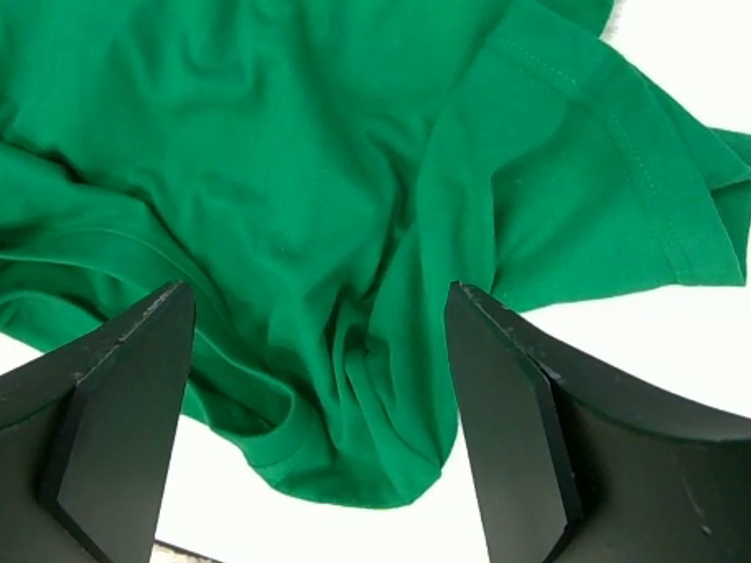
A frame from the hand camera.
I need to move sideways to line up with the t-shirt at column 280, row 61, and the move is 0.6 in left.
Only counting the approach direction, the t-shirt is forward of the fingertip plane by 5.0 in.
